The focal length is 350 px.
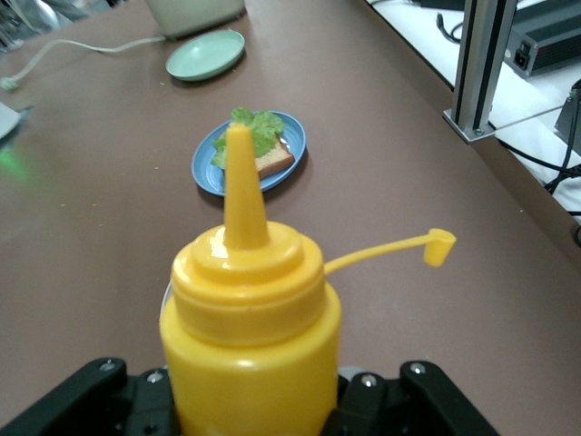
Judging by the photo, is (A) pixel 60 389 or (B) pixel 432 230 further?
(B) pixel 432 230

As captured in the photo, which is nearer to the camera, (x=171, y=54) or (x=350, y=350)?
(x=350, y=350)

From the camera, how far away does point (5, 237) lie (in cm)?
64.8

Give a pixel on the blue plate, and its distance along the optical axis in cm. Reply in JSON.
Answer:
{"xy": [204, 173], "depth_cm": 59.1}

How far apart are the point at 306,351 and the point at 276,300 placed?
15mm

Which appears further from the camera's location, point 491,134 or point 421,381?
point 491,134

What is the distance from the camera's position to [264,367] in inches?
3.09

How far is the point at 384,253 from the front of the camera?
0.435 metres

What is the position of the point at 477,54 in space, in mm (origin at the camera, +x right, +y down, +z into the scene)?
(229, -204, 432)

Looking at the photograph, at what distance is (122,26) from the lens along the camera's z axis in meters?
1.208

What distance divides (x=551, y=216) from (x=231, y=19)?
3.127 feet

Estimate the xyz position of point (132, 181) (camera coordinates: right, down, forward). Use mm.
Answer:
(-301, -72, 658)

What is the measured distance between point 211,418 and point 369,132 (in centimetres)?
55.1

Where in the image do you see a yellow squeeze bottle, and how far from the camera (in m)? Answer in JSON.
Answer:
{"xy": [250, 345], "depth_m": 0.080}

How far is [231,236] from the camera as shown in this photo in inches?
3.33

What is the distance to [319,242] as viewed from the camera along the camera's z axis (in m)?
0.474

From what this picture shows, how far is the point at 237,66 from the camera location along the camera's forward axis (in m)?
0.827

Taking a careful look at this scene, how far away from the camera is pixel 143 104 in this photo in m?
0.828

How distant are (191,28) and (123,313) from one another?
33.35 inches
